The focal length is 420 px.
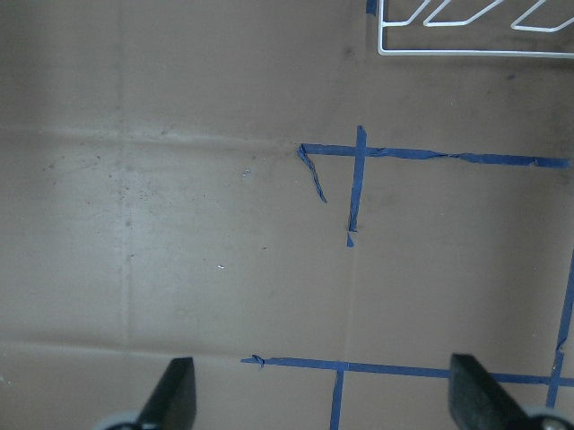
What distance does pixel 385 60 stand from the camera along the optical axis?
0.42 m

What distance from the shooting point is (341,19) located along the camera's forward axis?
0.41 metres

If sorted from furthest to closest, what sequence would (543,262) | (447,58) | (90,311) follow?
(90,311)
(543,262)
(447,58)

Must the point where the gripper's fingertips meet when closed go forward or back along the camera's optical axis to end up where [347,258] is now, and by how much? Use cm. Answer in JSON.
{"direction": "forward", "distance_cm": 29.4}

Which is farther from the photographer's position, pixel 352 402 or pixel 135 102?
pixel 352 402

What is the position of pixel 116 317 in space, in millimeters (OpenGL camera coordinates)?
(-197, -117, -476)

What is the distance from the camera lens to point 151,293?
0.47 m

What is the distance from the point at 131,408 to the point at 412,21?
530 millimetres

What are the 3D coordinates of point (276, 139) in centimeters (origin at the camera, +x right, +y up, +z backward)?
(-1.3, 7.9, -43.6)

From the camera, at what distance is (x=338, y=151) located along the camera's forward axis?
1.429ft

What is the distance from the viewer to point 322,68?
0.42 m

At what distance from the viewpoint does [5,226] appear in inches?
18.22

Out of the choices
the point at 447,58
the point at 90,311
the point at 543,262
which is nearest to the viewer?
the point at 447,58

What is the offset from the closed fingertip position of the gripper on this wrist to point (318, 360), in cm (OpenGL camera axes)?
(2.2, -10.8, -31.4)

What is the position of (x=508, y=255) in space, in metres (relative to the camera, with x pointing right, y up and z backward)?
(0.236, -0.044, -0.447)

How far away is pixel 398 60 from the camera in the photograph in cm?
41.9

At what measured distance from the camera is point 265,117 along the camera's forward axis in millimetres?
433

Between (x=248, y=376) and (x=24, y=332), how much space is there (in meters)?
0.27

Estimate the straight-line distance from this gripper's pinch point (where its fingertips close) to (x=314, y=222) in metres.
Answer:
0.29

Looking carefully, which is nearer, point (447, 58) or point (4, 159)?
point (447, 58)

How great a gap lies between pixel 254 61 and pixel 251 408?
38.9 cm

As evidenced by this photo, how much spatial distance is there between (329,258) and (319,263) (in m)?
0.01

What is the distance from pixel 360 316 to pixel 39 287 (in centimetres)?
36.6

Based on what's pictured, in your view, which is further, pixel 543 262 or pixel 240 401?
pixel 240 401

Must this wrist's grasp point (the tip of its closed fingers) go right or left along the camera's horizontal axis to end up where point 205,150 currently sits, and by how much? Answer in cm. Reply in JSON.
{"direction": "left", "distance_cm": 9.9}

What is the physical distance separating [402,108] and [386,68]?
0.143ft

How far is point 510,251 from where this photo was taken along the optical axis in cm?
44.6
